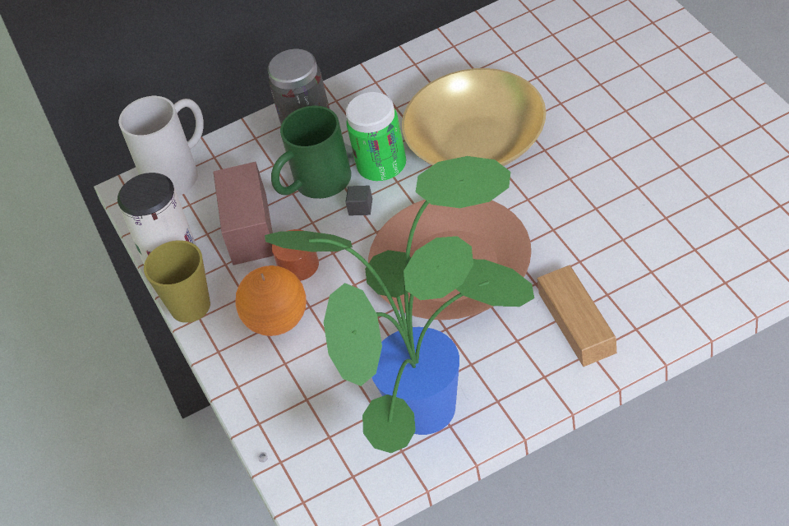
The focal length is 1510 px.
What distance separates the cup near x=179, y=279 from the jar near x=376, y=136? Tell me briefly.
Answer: Around 0.28 meters, point to point.
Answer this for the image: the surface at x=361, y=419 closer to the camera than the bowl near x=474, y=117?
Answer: yes
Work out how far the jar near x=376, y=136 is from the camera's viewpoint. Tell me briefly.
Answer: Depth: 1.77 meters.
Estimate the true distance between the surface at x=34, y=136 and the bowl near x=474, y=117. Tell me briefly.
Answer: Looks like 1.46 meters.
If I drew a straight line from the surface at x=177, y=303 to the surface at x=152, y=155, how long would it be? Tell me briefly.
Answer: Around 0.21 meters, point to point.
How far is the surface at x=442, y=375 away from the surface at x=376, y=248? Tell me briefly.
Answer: Straight line: 0.26 meters.
